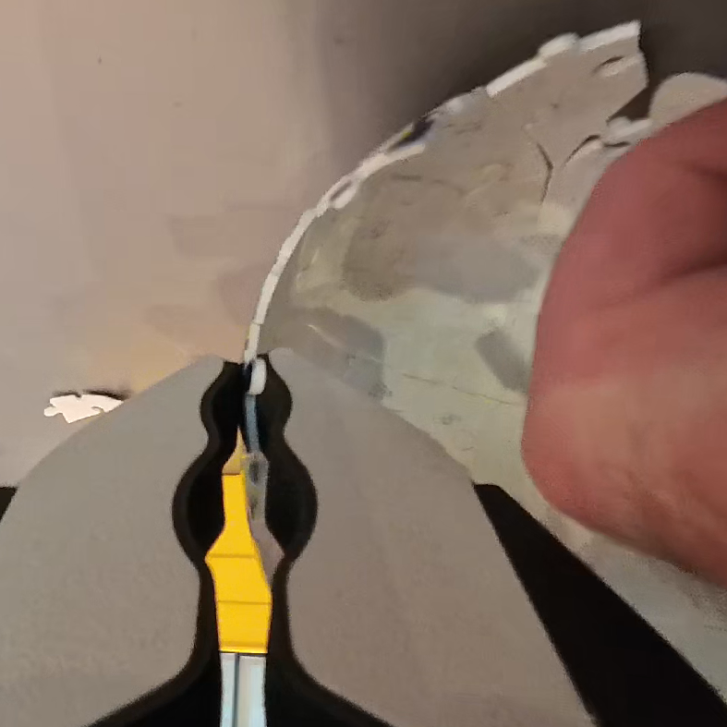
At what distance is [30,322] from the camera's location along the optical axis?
0.792ft

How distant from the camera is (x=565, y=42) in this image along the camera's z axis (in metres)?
0.128

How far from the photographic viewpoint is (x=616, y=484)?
7.1cm

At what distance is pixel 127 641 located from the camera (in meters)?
0.069

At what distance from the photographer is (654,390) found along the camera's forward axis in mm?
68

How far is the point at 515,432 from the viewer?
0.193 metres

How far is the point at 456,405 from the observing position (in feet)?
0.615

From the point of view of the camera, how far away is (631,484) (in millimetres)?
70
